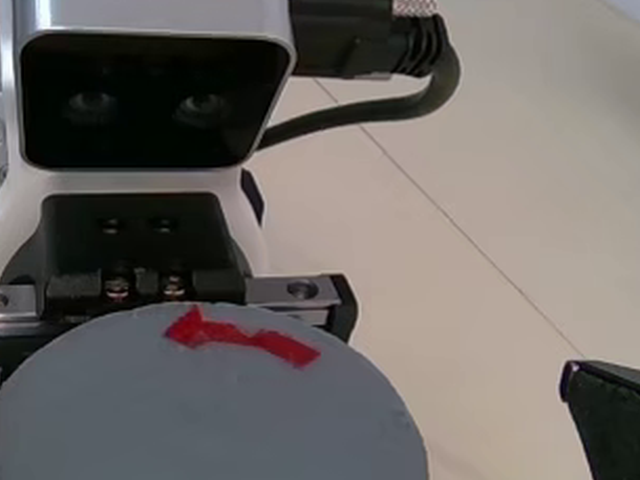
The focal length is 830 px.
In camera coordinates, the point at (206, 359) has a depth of 9.2 centimetres.
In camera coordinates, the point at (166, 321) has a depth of 9.7 centimetres.
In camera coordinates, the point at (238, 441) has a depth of 8.2 centimetres.
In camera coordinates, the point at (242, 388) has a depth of 8.9 centimetres.
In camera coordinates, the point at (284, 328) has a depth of 9.9 centimetres.
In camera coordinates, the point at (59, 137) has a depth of 13.6 centimetres.
